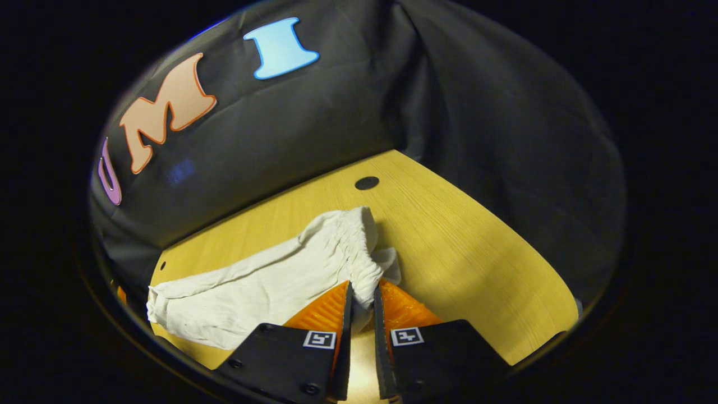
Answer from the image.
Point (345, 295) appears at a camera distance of 10.8 cm.
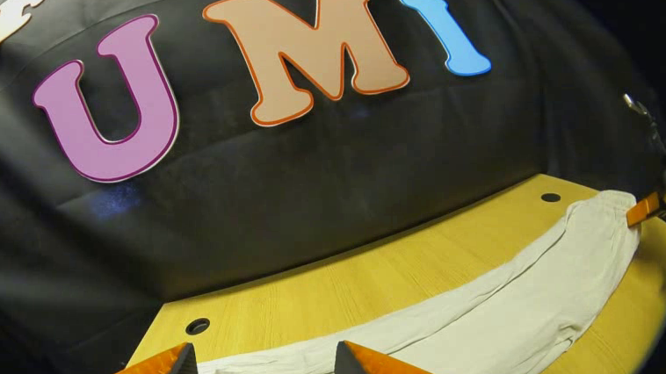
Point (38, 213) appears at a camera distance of 32.6 cm.
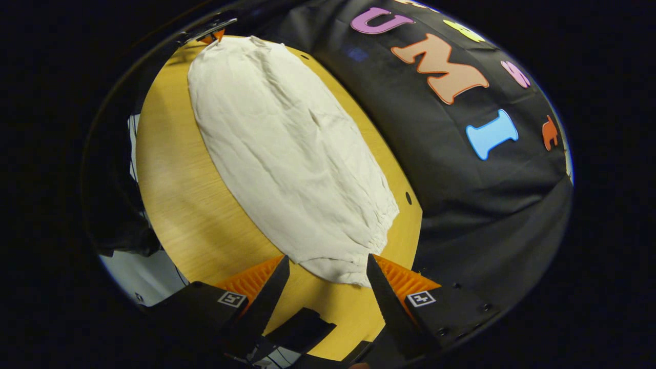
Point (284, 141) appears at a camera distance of 21.8 cm.
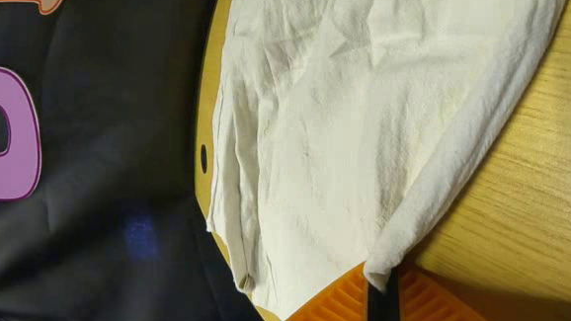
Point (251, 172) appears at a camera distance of 25.3 cm.
